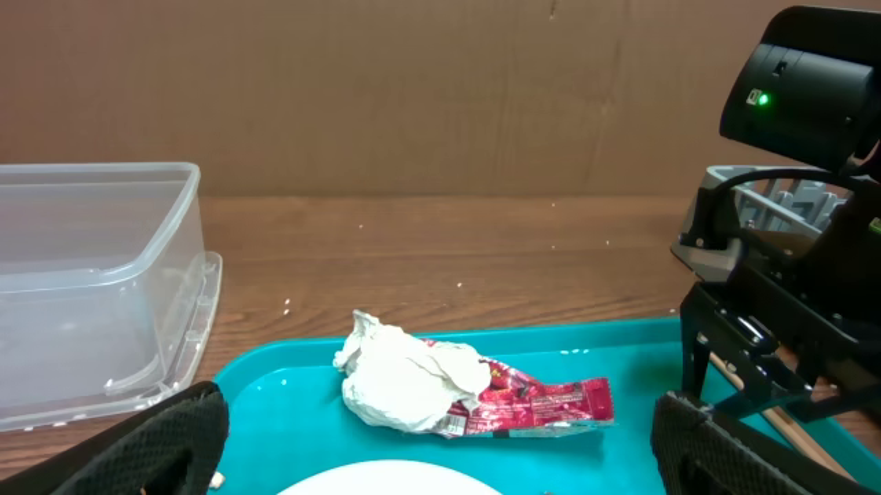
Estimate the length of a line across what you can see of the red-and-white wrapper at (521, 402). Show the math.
True size: about 4.1 cm
Edges: (521, 372), (522, 436)
Apparent size = sqrt((522 - 521)^2 + (436 - 372)^2) = 64 px
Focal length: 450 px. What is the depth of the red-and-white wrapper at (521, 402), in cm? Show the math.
Distance = focal length * true size / apparent size = 450 * 4.1 / 64 = 28.8 cm
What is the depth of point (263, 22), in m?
0.493
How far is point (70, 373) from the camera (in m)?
0.267
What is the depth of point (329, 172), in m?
0.590
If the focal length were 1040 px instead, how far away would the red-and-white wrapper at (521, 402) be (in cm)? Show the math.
Distance = focal length * true size / apparent size = 1040 * 4.1 / 64 = 66.6 cm
